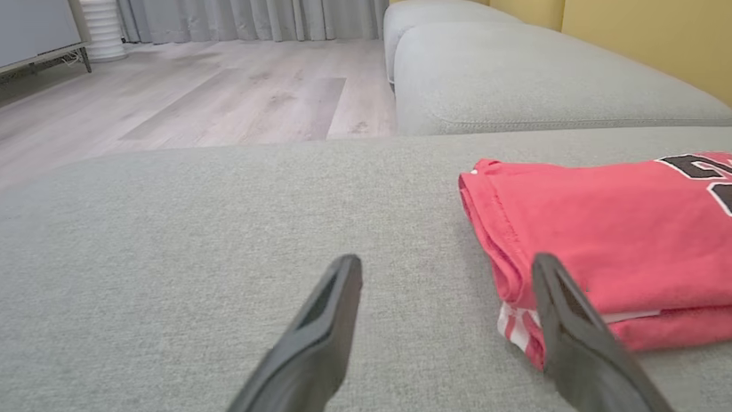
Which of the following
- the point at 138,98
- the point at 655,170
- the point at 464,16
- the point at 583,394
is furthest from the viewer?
the point at 138,98

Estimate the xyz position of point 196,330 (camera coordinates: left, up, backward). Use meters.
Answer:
(0.082, -0.062, -0.226)

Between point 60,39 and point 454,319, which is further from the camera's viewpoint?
point 60,39

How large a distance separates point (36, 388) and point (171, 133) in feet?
5.35

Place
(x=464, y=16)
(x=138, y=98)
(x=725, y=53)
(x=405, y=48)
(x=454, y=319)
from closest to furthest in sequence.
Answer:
(x=454, y=319) → (x=725, y=53) → (x=405, y=48) → (x=464, y=16) → (x=138, y=98)

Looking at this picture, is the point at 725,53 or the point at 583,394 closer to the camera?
the point at 583,394

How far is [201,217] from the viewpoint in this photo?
32.5 centimetres

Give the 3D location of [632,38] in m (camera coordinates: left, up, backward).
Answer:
(-0.675, 0.432, -1.023)

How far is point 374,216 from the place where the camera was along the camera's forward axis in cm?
29.9

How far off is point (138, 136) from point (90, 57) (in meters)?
1.61

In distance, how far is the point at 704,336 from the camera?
6.91 inches

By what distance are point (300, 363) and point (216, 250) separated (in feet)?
0.73

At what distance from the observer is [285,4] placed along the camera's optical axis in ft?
11.38

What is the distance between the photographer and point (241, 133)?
5.502 feet

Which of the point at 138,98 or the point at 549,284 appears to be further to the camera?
the point at 138,98

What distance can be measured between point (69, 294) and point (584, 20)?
1.51m

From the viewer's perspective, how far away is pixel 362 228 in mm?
289

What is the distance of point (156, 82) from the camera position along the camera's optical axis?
2.42 metres

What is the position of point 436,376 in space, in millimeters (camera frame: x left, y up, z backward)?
(-31, -76, -186)

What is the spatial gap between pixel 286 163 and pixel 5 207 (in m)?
0.22

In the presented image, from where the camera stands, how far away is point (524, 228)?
21.8 cm

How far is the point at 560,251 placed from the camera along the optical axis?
203mm

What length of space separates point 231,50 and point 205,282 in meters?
3.23
